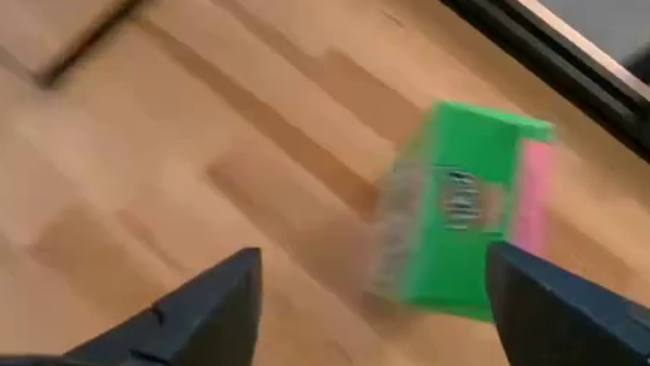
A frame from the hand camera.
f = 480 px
Compared with the fingertips, the green cereal box at pixel (464, 209) sits off to the side by 1.3 in to the right.
In the gripper's forward direction, the gap from the tips to the green cereal box at pixel (464, 209) measures 2.0 in.
